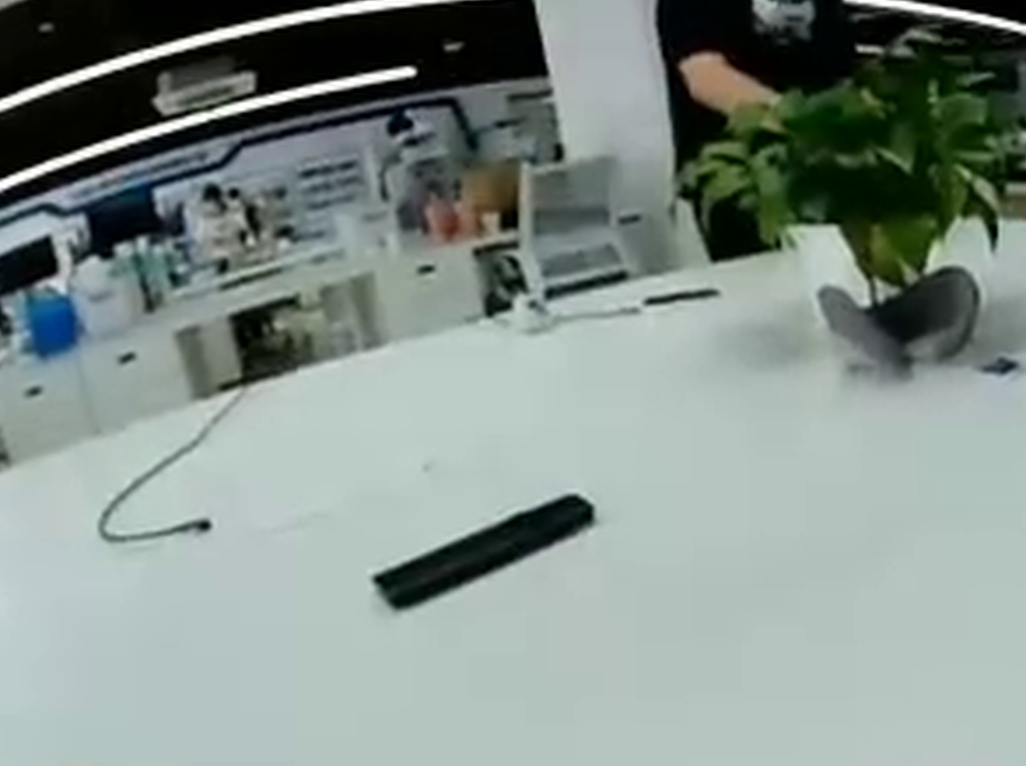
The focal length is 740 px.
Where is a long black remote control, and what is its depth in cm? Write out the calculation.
Location: (460, 561)
Endpoints: (383, 594), (590, 506)
Span in pixels = sqrt((590 - 383)^2 + (594 - 506)^2) = 225 px
Actual span ≈ 14.8 cm
Depth = focal length * actual span / span in pixels = 740 * 14.8 / 225 = 48.7 cm
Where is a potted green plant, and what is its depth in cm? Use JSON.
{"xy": [891, 152], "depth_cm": 58.4}
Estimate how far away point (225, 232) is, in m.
5.022
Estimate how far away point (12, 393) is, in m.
2.357
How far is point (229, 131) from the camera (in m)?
5.130
